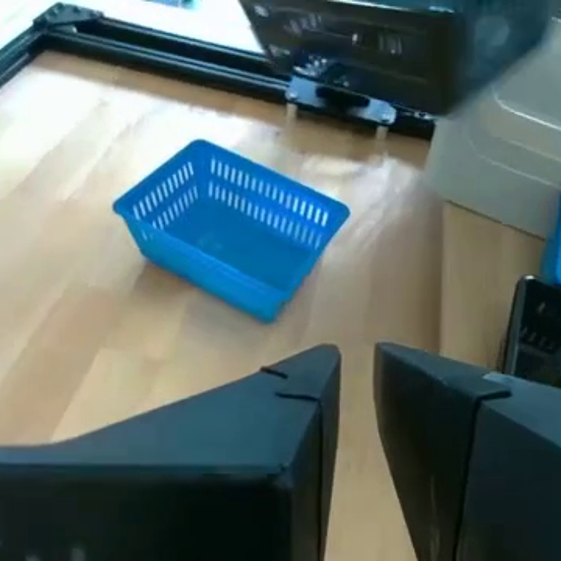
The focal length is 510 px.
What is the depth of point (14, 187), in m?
0.477
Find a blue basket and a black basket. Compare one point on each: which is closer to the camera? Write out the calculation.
Blue basket: at (231, 225), depth ≈ 47.9 cm
Black basket: at (560, 320), depth ≈ 34.5 cm
Comparison: 34.5 < 47.9
Answer: black basket
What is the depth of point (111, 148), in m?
0.539
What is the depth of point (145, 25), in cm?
70.4
